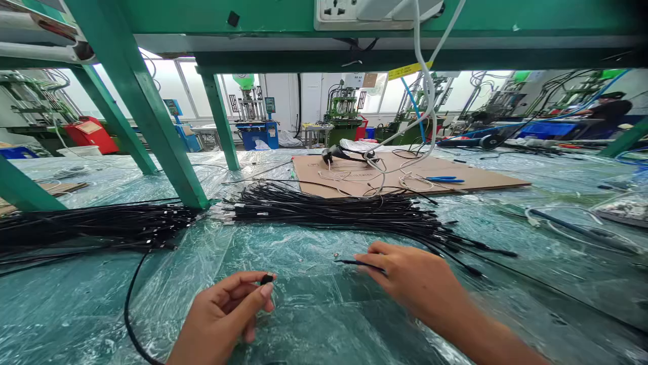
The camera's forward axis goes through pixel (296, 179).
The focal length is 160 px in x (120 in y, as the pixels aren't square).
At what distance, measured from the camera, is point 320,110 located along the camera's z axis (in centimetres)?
390.1

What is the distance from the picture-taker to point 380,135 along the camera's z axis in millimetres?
4735

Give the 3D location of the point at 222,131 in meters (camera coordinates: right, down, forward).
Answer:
(-0.288, -0.251, 0.618)

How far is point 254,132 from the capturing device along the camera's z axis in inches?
138.87

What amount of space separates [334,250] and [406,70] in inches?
14.82

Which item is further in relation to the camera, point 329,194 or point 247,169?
point 247,169

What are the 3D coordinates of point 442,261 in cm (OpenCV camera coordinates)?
(16.4, 12.3, 17.6)

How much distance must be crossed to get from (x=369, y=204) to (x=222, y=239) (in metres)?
0.378

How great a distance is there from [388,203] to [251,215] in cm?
36.9

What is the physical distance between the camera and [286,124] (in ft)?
14.366

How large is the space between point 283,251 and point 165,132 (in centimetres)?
38.1

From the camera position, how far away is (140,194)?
1.847 ft

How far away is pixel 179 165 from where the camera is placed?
1.121 feet

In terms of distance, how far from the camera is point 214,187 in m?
0.585

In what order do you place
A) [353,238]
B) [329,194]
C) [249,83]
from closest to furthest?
[353,238] → [329,194] → [249,83]

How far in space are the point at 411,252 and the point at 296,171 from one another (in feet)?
1.861

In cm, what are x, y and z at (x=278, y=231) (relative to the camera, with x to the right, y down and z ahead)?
(-4.0, 15.8, 36.4)

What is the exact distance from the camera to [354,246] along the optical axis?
31.3 cm

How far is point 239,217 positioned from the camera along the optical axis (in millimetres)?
403

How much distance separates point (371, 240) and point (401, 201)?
0.199 meters

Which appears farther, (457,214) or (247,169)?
(247,169)

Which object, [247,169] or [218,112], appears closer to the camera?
[218,112]

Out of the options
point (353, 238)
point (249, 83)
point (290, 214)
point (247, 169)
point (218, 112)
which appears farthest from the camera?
point (249, 83)
